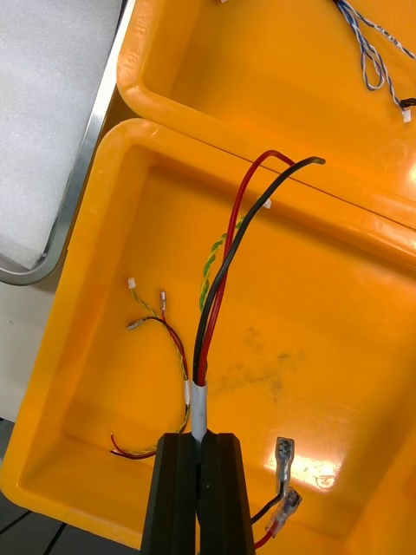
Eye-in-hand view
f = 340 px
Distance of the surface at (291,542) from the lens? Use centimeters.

Roughly 32 cm.

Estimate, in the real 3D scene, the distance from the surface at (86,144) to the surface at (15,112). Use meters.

0.07 m

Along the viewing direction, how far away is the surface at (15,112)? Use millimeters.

The depth is 260 mm.

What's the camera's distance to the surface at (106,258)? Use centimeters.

25 cm.

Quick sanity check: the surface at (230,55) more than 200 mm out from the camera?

Yep

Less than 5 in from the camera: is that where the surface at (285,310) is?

Nope

